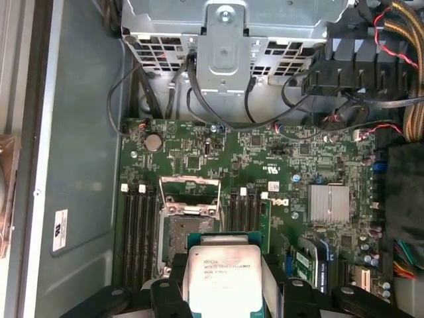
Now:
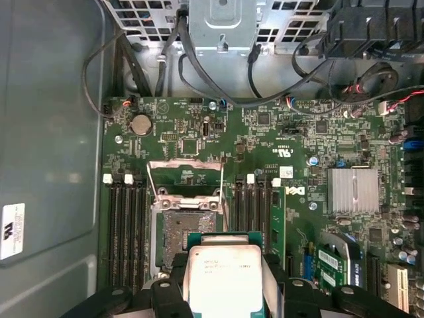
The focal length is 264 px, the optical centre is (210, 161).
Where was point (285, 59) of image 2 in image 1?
[276, 89]
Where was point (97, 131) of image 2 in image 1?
[116, 147]
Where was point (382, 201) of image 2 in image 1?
[353, 213]
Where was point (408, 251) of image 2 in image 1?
[372, 255]
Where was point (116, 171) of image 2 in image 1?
[131, 181]
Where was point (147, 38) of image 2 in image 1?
[160, 69]
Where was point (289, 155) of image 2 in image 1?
[276, 172]
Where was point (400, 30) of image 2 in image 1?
[364, 80]
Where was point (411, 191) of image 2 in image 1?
[376, 206]
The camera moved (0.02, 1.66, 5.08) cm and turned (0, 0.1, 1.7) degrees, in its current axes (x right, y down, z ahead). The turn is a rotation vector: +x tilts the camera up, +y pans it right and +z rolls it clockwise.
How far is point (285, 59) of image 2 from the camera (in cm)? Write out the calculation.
In image 1: (276, 89)
Lens distortion: small
Without the rotation = (276, 89) rotated by (0, -0.1, -1.7) degrees = (273, 87)
Disparity in y = 87 - 59 = 28 px
Pixels from centre = 87 - 161 = -74 px
Depth = (focal length × move down - pixels from centre × move ahead) / disparity = (264 × 1.66 - (-74) × 5.08) / 28 = (438.24 - (-375.92)) / 28 = 814.16 / 28 = 29.1 cm
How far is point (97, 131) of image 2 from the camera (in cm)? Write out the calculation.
In image 1: (116, 147)
Lens distortion: small
Without the rotation = (116, 147) rotated by (0, -0.1, -1.7) degrees = (115, 150)
Disparity in y = 150 - 131 = 19 px
Pixels from centre = 150 - 161 = -11 px
Depth = (focal length × move down - pixels from centre × move ahead) / disparity = (264 × 1.66 - (-11) × 5.08) / 19 = (438.24 - (-55.88)) / 19 = 494.12 / 19 = 26.0 cm
